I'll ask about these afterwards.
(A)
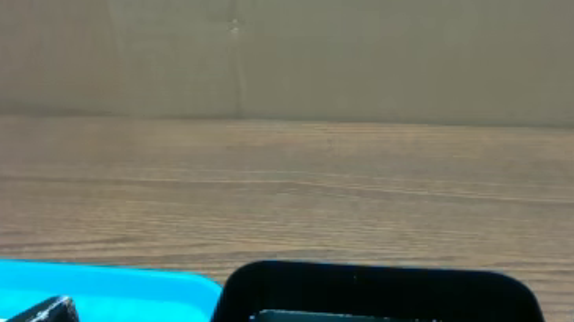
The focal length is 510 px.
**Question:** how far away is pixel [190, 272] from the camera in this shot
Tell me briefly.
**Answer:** 0.400 m from the camera.

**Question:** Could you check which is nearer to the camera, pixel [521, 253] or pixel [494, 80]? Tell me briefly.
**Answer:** Pretty sure it's pixel [521, 253].

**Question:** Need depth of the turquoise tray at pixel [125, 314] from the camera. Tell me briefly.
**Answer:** 0.361 m from the camera.

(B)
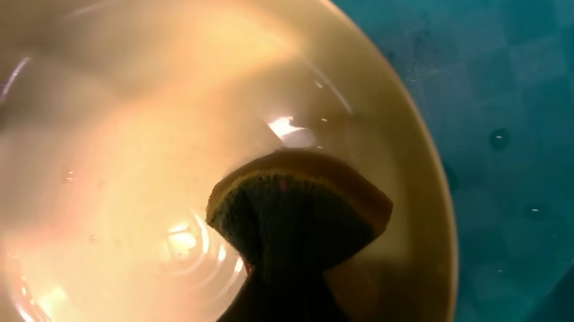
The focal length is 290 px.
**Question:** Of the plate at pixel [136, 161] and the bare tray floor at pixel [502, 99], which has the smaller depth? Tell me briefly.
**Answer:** It looks like the bare tray floor is nearer.

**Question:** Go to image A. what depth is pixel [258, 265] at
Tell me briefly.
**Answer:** That's 0.335 m.

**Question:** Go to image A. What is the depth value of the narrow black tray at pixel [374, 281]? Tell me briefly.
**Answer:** 0.330 m, roughly.

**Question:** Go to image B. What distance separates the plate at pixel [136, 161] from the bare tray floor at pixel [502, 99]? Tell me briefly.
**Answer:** About 0.123 m apart.

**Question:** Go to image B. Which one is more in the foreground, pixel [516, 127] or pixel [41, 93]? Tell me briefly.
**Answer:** Pixel [516, 127] is closer.

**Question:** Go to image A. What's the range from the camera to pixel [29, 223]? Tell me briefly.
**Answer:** 0.470 m, roughly.

